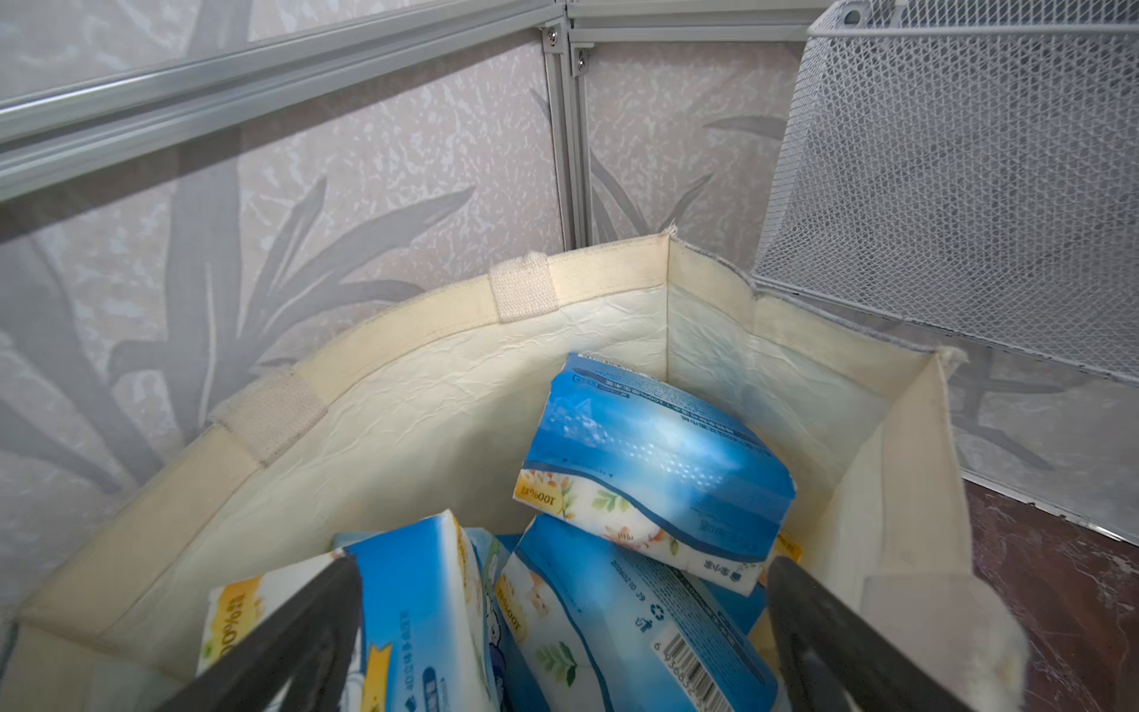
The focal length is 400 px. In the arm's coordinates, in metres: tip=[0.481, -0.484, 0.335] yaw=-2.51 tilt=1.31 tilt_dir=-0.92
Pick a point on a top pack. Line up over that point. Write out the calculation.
Top pack: pixel (654, 457)
Where the gripper would land: (593, 698)
Gap right in the picture ≈ 0.037 m
Gap up in the picture ≈ 0.079 m
Picture right, in the arm's axes = (cos(yaw), sin(yaw)) = (cos(-2.51), sin(-2.51)) = (-0.807, -0.590)
Picture up, in the arm's axes = (-sin(yaw), cos(yaw)) = (0.590, -0.807)
Move = gap right × picture right + gap up × picture up = 0.037 × (-0.807, -0.590) + 0.079 × (0.590, -0.807) = (0.017, -0.086) m
New position = tip + move = (0.481, -0.484) + (0.017, -0.086) = (0.498, -0.570) m
Distance to move = √(0.017² + (-0.086)²) = 0.088 m
Lined up before moving (within 0.02 m)? 0.088 ≥ 0.02, so no
